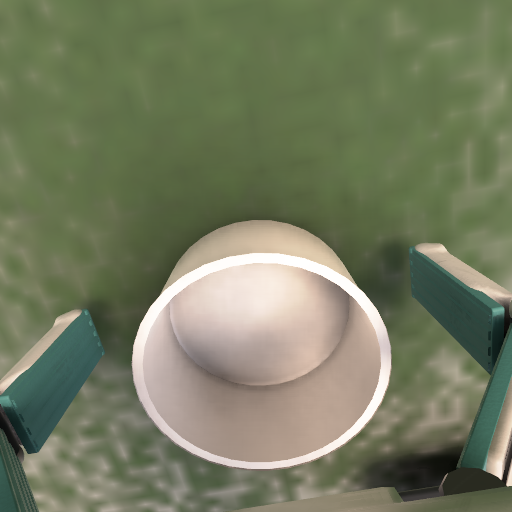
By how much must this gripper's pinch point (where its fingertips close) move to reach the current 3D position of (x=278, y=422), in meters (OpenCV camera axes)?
(0.014, 0.062, 0.016)

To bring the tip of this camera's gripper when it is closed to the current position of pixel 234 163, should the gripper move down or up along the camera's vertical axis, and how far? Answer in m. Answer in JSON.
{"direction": "up", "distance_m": 0.064}

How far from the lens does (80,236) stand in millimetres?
187

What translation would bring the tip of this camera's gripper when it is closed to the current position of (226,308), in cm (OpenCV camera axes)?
(-1.3, 0.7, 2.7)

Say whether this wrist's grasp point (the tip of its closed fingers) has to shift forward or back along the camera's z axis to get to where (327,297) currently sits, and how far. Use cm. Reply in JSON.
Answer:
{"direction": "forward", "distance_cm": 2.6}

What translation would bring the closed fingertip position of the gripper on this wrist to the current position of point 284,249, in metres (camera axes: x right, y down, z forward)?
(0.014, -0.023, -0.029)

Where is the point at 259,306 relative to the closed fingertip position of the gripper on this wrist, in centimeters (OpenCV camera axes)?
(0.5, 0.6, 2.7)

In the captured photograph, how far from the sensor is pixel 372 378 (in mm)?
159

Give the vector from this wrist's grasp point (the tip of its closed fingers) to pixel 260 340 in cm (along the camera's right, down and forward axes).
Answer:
(0.5, 2.6, 3.4)

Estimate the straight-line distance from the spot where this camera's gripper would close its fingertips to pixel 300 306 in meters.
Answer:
0.039

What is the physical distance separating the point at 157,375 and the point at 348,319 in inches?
3.95

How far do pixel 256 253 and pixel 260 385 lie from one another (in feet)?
0.363

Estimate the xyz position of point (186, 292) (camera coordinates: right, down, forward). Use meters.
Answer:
(-0.036, 0.019, 0.195)

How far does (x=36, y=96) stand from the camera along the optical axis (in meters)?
0.165

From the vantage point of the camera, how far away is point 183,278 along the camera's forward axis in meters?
0.136

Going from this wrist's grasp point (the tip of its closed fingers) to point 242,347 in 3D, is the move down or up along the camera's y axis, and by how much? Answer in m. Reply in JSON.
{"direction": "down", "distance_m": 0.030}

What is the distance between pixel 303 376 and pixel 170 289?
0.109 meters

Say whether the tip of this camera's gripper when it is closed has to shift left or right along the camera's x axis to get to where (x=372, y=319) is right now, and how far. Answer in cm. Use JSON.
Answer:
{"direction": "right", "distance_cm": 4.7}

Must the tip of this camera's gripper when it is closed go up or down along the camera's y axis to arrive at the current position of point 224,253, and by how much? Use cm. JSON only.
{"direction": "up", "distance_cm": 2.1}

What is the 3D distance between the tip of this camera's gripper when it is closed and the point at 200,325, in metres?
0.044
